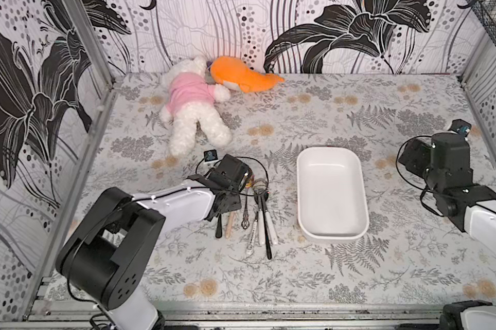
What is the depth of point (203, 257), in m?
0.873
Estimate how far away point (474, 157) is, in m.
1.042
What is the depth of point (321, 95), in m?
1.195
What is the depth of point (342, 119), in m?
1.135
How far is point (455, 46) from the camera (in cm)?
119.3
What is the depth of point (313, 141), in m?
1.083
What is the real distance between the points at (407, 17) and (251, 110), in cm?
53.7
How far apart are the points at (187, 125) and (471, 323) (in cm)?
77.5
